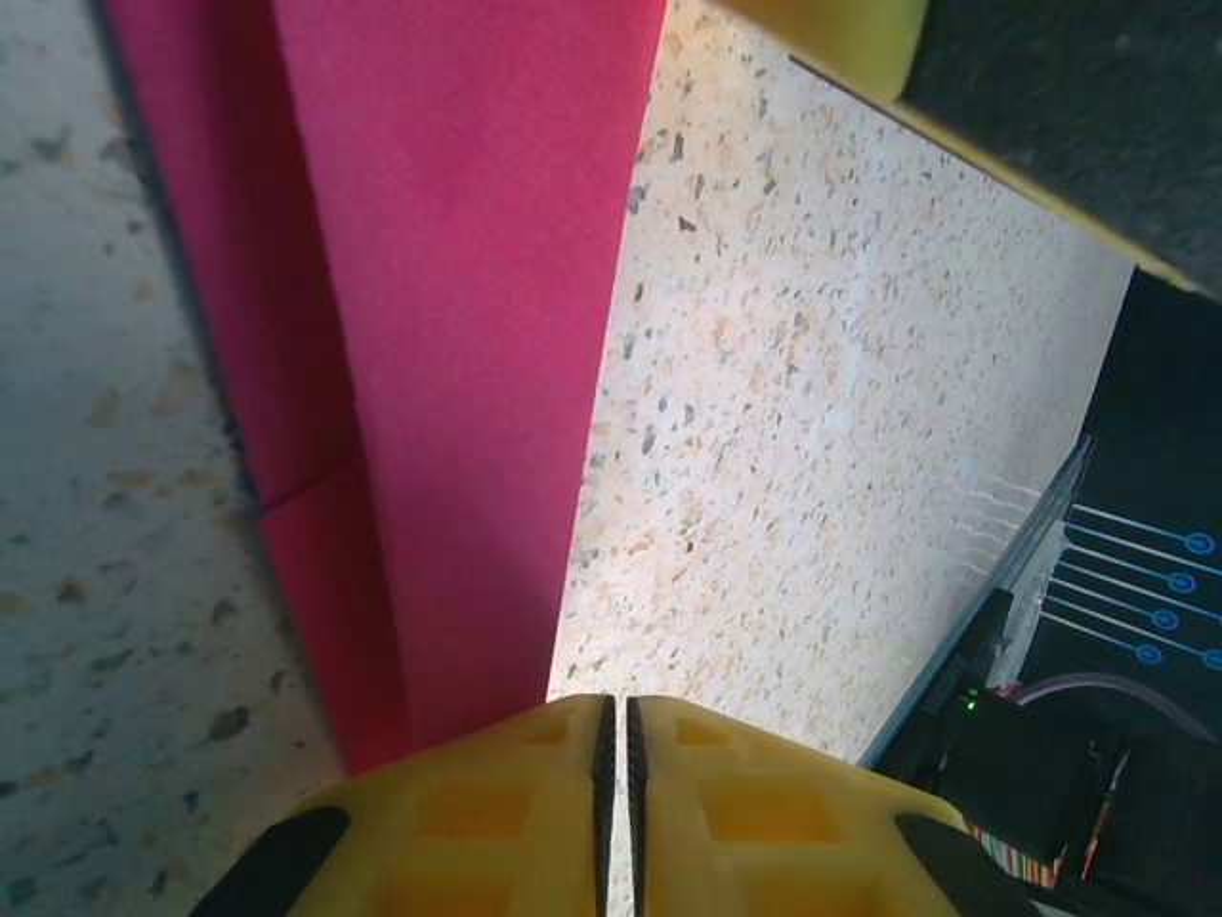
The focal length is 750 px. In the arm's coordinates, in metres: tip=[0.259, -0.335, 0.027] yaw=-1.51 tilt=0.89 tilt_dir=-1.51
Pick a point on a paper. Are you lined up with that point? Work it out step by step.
Paper: at (459, 344)
Spot straight below the gripper: (555, 688)
Gap right in the image ≈ -0.009 m
Gap up in the image ≈ 0.051 m
Image right, in the arm's axes = (cos(yaw), sin(yaw)) = (cos(-1.51), sin(-1.51)) = (0.061, -0.998)
Image up, in the arm's axes = (-sin(yaw), cos(yaw)) = (0.998, 0.061)
Move = gap right × image right + gap up × image up = -0.009 × (0.061, -0.998) + 0.051 × (0.998, 0.061) = (0.050, 0.012) m
Target = tip + move = (0.259, -0.335) + (0.050, 0.012) = (0.309, -0.323) m
Distance to move = √(0.050² + 0.012²) = 0.051 m
Lined up (within 0.02 m)? 0.051 ≥ 0.02, so no
